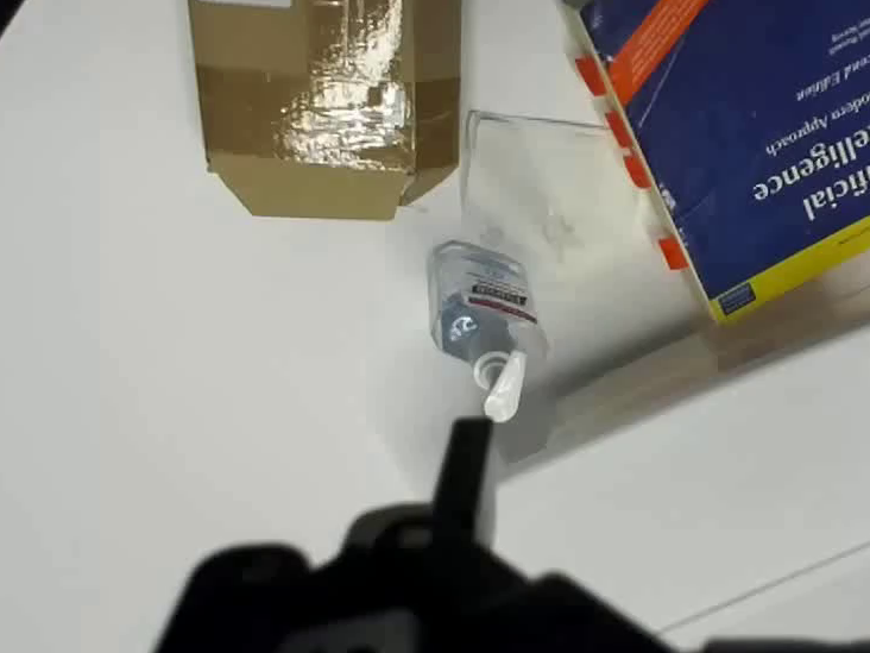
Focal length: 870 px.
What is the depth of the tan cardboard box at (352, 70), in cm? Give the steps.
Physical span: about 14.5 cm
Edge pixels: (196, 70), (459, 70)
Span in the image = 459 - 196 = 263 px
Distance from the camera = focal length * physical span / span in the image = 870 * 14.5 / 263 = 48.0 cm
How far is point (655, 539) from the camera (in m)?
0.571
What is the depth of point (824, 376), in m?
0.537
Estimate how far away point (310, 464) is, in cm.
67.0
